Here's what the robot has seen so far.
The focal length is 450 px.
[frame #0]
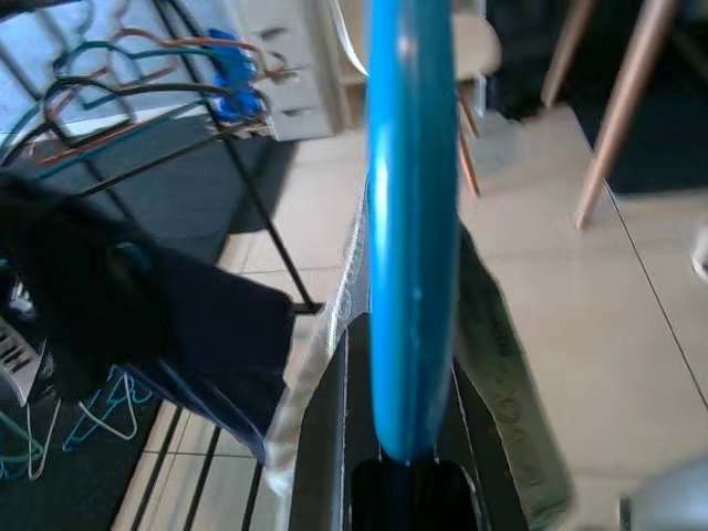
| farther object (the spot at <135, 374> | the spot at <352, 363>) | The spot at <135, 374> |
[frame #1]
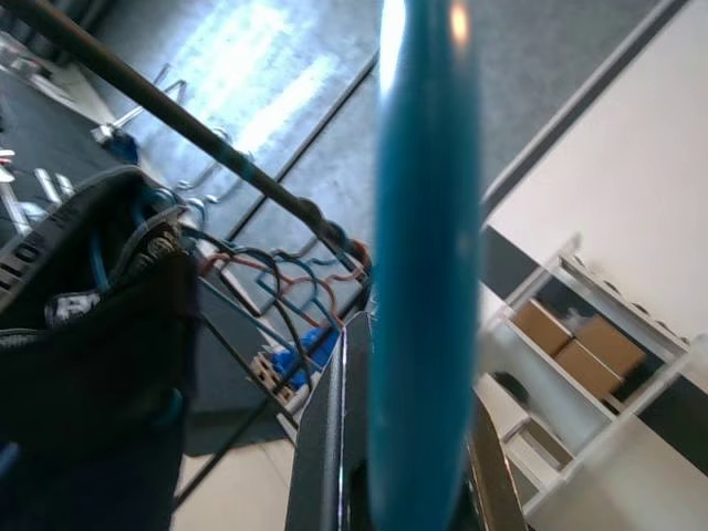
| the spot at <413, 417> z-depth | 6.2 centimetres |
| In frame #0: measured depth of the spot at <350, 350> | 8.4 centimetres |
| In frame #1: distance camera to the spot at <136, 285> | 32.7 centimetres |
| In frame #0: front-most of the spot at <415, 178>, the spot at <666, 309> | The spot at <415, 178> |
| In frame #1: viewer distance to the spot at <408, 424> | 6.3 centimetres |
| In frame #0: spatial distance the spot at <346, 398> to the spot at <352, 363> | 0.8 centimetres |
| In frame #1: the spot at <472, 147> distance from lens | 5.9 centimetres |
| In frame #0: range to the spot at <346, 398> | 7.3 centimetres |
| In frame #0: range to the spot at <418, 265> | 5.8 centimetres |
